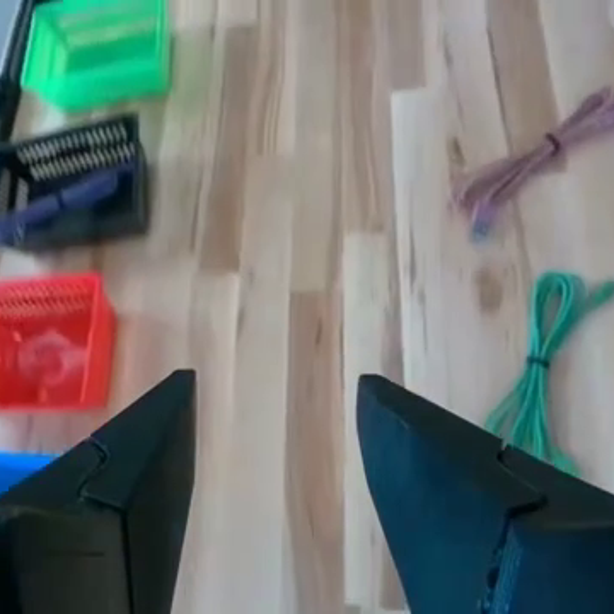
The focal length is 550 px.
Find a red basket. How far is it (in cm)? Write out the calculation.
Pixel: (24, 347)
Opposite edges: (18, 280), (18, 410)
Size in the image = 410 - 280 = 130 px
True size ~ 11.5 cm
Depth = focal length * true size / size in the image = 550 * 11.5 / 130 = 48.7 cm
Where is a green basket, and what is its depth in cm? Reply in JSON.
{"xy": [103, 34], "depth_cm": 61.8}
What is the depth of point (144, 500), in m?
0.065
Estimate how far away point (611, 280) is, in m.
0.397
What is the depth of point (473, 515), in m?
0.066
